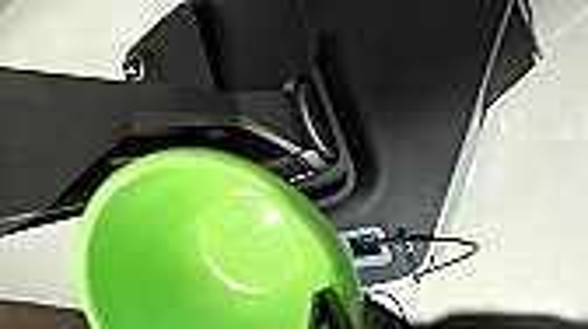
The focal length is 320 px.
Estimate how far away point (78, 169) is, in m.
0.168
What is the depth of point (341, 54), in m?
0.416
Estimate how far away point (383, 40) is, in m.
0.395
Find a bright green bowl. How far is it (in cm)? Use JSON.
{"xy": [211, 250], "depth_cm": 17.5}
